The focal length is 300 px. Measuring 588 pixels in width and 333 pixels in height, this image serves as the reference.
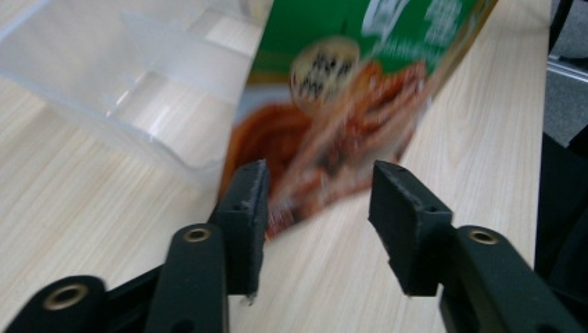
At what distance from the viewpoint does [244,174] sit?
95mm

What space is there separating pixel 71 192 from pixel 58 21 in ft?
0.393

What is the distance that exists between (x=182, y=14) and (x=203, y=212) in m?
0.205

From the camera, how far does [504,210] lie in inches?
9.13

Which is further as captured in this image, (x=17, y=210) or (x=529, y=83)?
(x=529, y=83)

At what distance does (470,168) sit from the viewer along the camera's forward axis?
247 millimetres

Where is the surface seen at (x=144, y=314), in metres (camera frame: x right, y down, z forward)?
(-0.031, 0.032, 0.063)

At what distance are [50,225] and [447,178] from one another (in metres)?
0.303

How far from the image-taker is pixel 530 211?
232mm

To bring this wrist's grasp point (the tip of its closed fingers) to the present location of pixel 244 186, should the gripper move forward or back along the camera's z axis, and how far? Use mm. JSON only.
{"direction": "back", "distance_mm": 26}

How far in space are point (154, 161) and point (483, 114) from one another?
28.4 cm

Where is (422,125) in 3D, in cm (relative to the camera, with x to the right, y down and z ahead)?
(11.5, -3.6, 26.5)

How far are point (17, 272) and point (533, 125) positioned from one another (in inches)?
16.66

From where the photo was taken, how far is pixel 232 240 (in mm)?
73

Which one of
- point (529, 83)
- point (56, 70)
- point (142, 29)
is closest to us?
point (56, 70)

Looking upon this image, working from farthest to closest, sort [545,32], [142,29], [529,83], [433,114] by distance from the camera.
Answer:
[545,32]
[529,83]
[433,114]
[142,29]

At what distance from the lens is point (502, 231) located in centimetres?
22.4

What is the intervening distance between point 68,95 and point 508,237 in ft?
1.124

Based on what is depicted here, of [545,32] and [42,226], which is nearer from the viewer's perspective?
[42,226]

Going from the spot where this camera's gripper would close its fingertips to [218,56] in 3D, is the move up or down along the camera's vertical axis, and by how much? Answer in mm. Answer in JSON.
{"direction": "up", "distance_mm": 88}

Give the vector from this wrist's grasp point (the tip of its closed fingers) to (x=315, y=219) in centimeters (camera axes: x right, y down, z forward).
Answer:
(0.6, 3.4, 11.1)

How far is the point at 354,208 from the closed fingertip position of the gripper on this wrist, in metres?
0.124

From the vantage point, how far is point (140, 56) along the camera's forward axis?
10.44 inches

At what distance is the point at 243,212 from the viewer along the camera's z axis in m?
0.072

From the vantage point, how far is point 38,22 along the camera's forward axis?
0.616 ft

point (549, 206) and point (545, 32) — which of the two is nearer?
point (549, 206)

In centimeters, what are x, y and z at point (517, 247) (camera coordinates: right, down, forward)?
(16.6, 6.0, 21.9)
